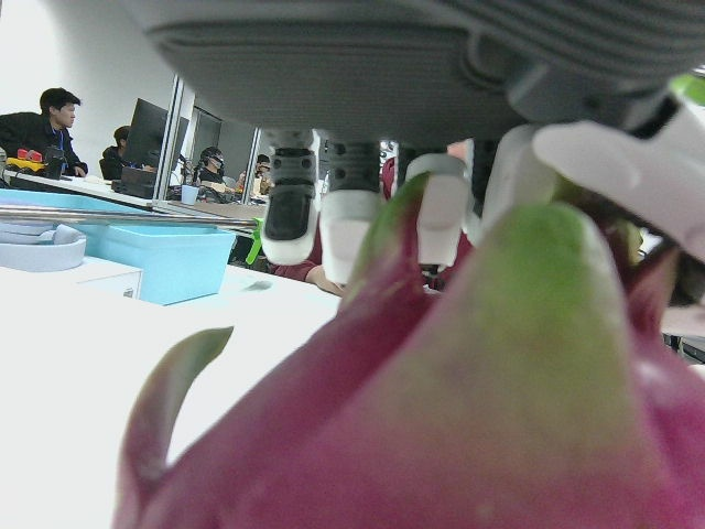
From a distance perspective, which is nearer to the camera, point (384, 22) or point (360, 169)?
point (384, 22)

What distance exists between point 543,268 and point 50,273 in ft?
2.284

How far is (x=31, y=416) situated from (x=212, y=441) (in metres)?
0.277

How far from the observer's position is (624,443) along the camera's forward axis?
0.238 feet

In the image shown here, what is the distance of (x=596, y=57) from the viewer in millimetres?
65

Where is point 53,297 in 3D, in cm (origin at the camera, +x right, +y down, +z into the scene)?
(-31.3, 3.6, 52.9)

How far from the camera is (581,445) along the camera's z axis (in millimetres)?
72

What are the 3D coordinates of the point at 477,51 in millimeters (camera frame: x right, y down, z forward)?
(18, -32, 76)

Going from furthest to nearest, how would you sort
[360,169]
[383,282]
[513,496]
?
[360,169], [383,282], [513,496]

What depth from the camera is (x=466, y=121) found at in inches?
3.69

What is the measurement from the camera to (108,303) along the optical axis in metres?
0.550

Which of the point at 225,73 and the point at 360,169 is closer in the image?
the point at 225,73

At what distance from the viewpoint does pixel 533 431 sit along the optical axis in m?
0.073

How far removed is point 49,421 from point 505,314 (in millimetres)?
312

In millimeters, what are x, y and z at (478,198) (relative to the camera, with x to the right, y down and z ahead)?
(32, -16, 133)

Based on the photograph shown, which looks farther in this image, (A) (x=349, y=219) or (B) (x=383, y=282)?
(A) (x=349, y=219)

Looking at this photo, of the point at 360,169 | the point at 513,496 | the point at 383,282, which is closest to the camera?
the point at 513,496

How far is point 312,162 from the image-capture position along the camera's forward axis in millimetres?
166

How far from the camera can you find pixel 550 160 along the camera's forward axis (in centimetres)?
8.4

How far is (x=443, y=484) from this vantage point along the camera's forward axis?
7.3 cm

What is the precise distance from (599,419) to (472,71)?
0.183ft
